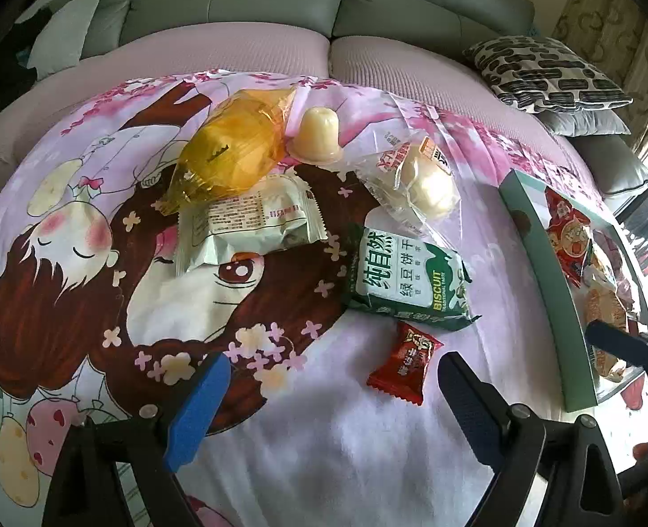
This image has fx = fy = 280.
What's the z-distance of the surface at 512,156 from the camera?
29.8 cm
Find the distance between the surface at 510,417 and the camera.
6.1 cm
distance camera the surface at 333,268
15.5 cm
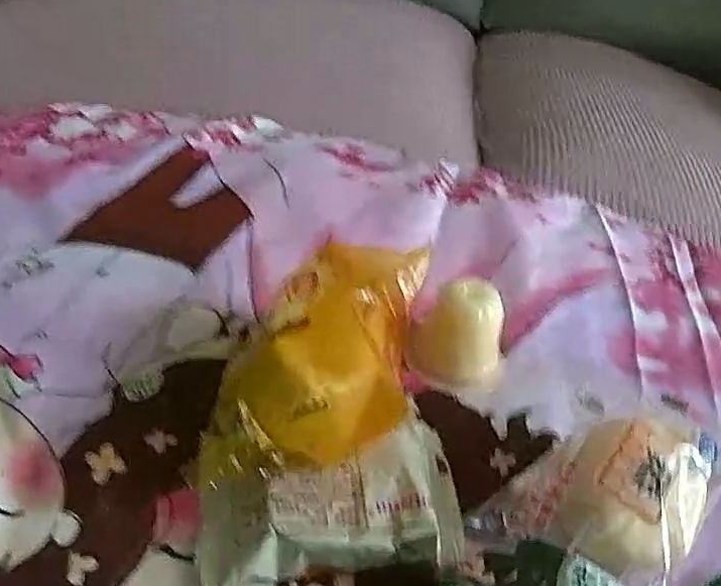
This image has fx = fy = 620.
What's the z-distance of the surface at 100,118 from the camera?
40.0 cm
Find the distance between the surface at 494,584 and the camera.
17.3 cm
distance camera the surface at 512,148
51.6 cm
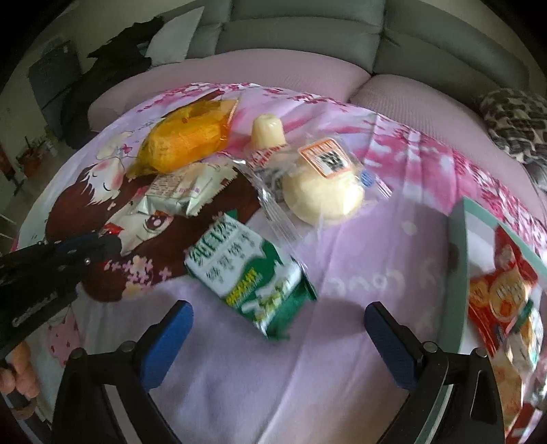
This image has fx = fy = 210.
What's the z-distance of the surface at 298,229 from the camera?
14.6 cm
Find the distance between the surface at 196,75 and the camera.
42.6 cm
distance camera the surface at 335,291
12.2 cm
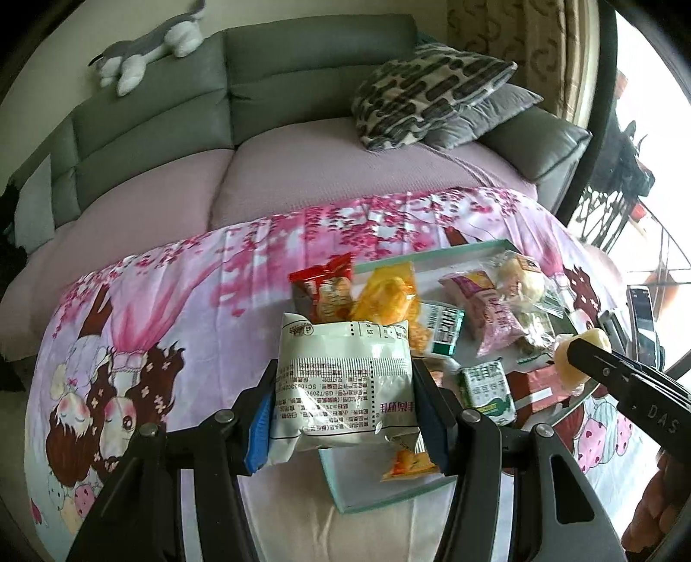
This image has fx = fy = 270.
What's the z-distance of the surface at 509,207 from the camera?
40.5 cm
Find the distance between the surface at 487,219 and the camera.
38.4 cm
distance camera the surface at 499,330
22.2 cm
